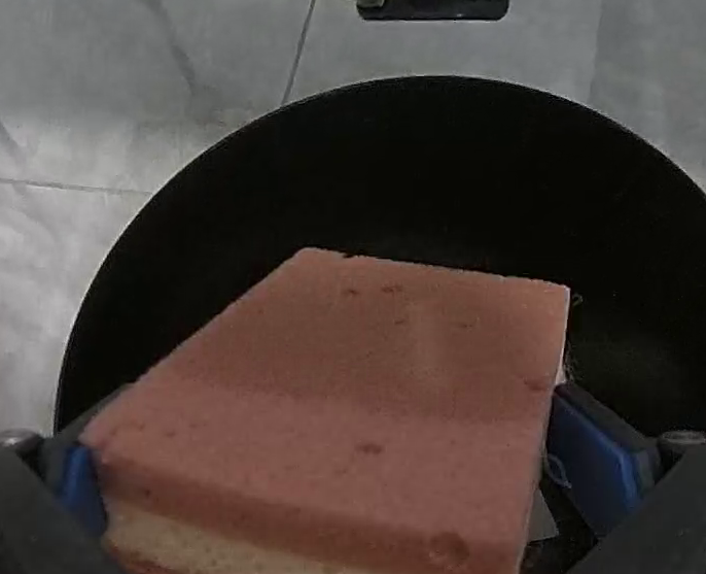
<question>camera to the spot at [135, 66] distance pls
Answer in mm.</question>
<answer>649 millimeters</answer>
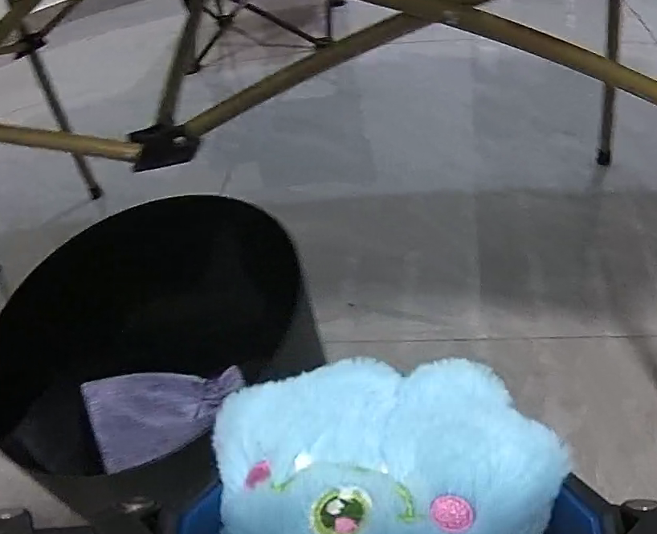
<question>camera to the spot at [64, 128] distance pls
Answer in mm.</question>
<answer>885 millimeters</answer>
